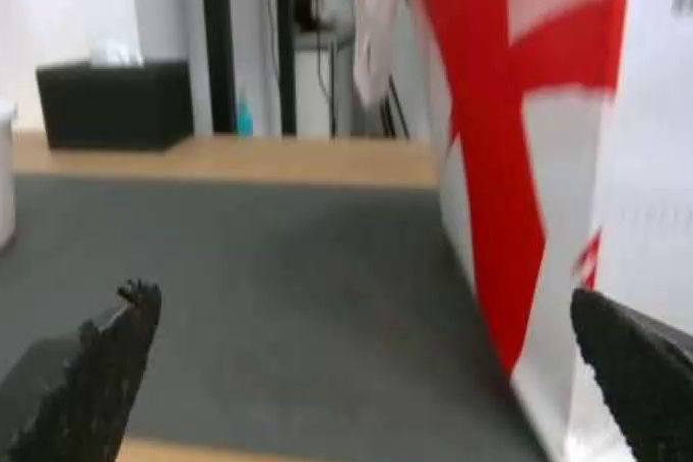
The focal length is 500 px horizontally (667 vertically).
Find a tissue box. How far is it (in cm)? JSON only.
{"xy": [98, 106], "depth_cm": 77.2}
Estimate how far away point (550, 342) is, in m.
0.245
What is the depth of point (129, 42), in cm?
86.8
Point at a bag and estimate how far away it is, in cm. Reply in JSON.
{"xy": [622, 85], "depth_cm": 19.6}
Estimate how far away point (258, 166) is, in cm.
70.0
